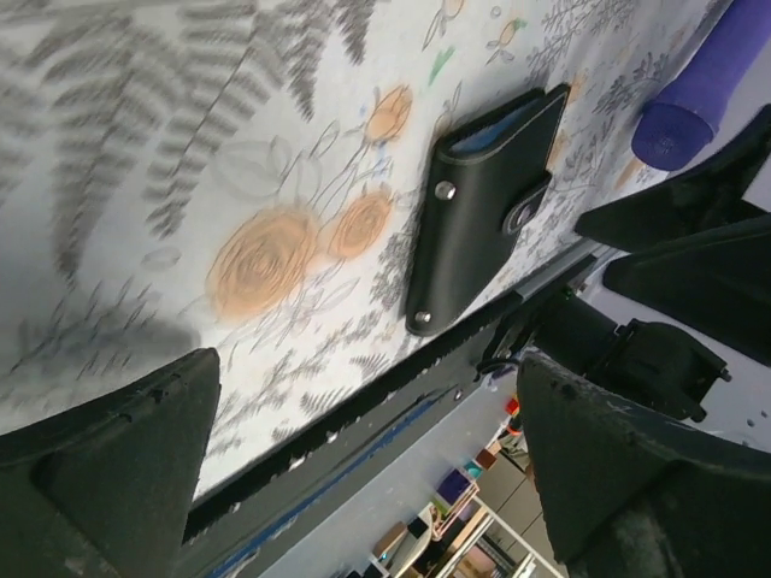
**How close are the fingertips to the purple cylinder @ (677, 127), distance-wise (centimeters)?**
31.1 cm.

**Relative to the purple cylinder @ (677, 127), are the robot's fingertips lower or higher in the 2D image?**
Lower.

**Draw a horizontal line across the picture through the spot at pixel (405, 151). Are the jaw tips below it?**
Yes.

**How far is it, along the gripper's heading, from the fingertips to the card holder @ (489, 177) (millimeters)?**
76 mm.

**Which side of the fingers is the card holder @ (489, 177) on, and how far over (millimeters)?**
47 mm to the right.

